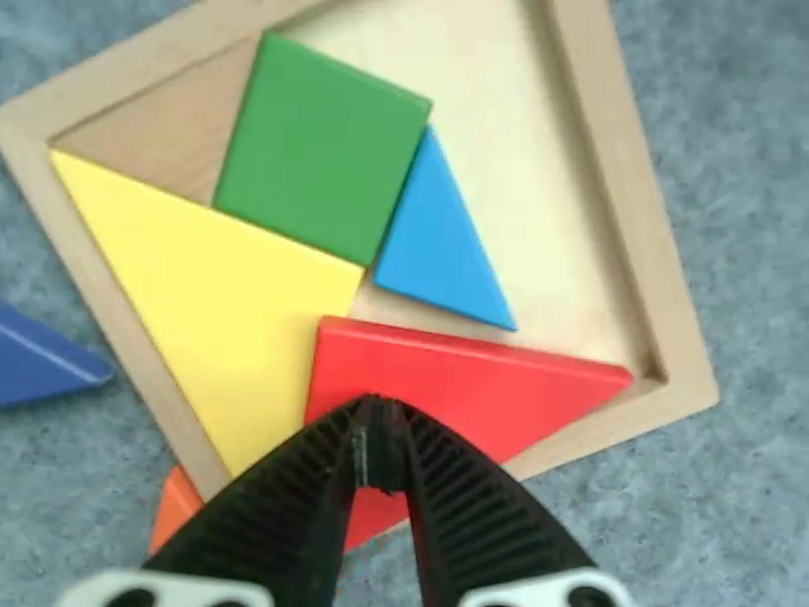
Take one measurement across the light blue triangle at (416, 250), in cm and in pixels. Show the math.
True size ≈ 2.2 cm
Edges: (374, 269), (474, 227)
Size in the image = sqrt((474 - 374)^2 + (269 - 227)^2) = 108 px
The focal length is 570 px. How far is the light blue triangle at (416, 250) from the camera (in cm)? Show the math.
Distance from the camera = focal length * true size / size in the image = 570 * 2.2 / 108 = 11.6 cm
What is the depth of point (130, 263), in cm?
11.6
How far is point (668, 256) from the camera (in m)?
0.12
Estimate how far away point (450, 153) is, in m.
0.12
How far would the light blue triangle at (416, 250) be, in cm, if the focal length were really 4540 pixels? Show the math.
Distance from the camera = focal length * true size / size in the image = 4540 * 2.2 / 108 = 92.5 cm
